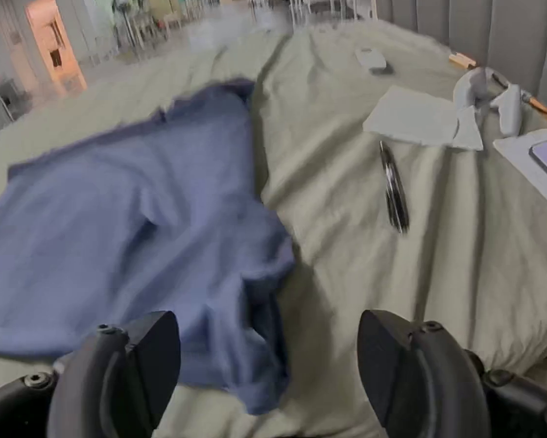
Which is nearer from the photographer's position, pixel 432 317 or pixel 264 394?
pixel 264 394

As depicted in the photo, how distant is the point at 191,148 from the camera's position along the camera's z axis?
387mm

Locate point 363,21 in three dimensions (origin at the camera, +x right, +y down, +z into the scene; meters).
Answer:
(0.353, -0.753, 0.852)

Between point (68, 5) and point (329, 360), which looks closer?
point (329, 360)

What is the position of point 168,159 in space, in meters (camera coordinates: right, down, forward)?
(-0.155, -0.085, 0.383)

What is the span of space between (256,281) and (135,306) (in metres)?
0.118

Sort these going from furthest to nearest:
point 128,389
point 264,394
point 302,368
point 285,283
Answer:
point 285,283 > point 302,368 > point 264,394 > point 128,389

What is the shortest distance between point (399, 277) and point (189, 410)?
0.634 ft

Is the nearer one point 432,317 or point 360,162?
point 432,317

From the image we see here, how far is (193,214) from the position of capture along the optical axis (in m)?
0.286

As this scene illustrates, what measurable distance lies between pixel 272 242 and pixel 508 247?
8.88 inches

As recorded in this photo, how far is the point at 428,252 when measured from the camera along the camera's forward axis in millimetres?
220

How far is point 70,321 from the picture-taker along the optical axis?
22.1cm

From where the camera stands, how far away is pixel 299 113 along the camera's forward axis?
0.408 meters

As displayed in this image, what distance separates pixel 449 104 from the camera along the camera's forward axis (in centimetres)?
36.1

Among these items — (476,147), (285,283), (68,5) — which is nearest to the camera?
(285,283)

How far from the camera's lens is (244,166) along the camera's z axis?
0.312 m

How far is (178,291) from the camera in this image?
0.224 metres

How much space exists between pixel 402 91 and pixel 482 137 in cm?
17.0

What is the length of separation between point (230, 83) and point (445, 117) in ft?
1.152

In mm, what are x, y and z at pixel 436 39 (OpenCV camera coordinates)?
(467, -492, 583)

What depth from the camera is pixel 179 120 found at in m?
0.433

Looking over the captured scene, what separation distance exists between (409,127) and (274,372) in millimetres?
341
